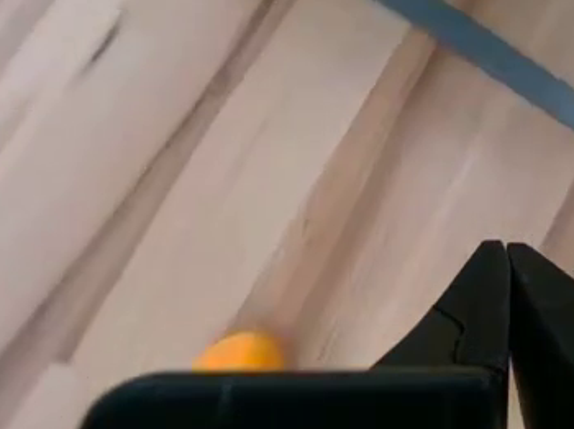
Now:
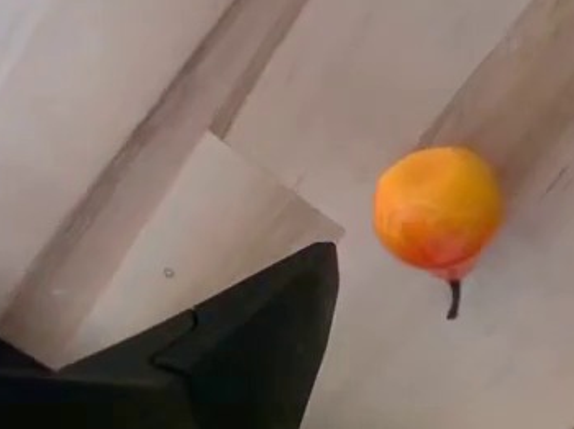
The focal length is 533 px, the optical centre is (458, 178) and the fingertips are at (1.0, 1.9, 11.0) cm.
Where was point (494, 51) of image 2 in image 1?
[269, 260]
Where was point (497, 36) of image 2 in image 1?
[270, 251]
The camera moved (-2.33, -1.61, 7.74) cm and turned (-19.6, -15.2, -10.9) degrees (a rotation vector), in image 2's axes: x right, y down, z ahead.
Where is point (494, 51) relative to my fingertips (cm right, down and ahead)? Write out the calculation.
Same point in image 1: (269, 260)
Lens distortion: small
Corrected for the turn = (269, 260) rotated by (19.6, 15.2, 10.9) degrees = (422, 54)
Shift in x = 422 - 494 = -72 px
Pixels from centre = 422 - 458 = -36 px
Depth = (focal length × move right - pixels from centre × move ahead) / shift = (533 × (-2.33) - (-36) × 7.74) / (-72) = (-1241.89 - (-278.64)) / (-72) = -963.25 / (-72) = 13.4 cm
Right of the camera = (x - centre x) × depth / focal length = (494 - 458) × 13.4 / 533 = 0.9 cm
Down from the camera = (y - centre y) × depth / focal length = (51 - 178) × 13.4 / 533 = -3.2 cm
From the fingertips = (right, down, depth) - fingertips = (0.9, -3.2, 13.4) - (1.0, 1.9, 11.0) = (-0.1, -5.1, 2.4) cm
Would the fingertips close on that exact spot? no
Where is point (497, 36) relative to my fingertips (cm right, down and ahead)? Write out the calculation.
Same point in image 1: (270, 251)
Lens distortion: small
Corrected for the turn = (270, 251) rotated by (19.6, 15.2, 10.9) degrees = (424, 45)
Shift in x = 424 - 497 = -73 px
Pixels from centre = 424 - 458 = -34 px
Depth = (focal length × move right - pixels from centre × move ahead) / shift = (533 × (-2.33) - (-34) × 7.74) / (-73) = (-1241.89 - (-263.16)) / (-73) = -978.73 / (-73) = 13.4 cm
Right of the camera = (x - centre x) × depth / focal length = (497 - 458) × 13.4 / 533 = 1.0 cm
Down from the camera = (y - centre y) × depth / focal length = (36 - 178) × 13.4 / 533 = -3.6 cm
From the fingertips = (right, down, depth) - fingertips = (1.0, -3.6, 13.4) - (1.0, 1.9, 11.0) = (0.0, -5.5, 2.4) cm
Would the fingertips close on that exact spot? no
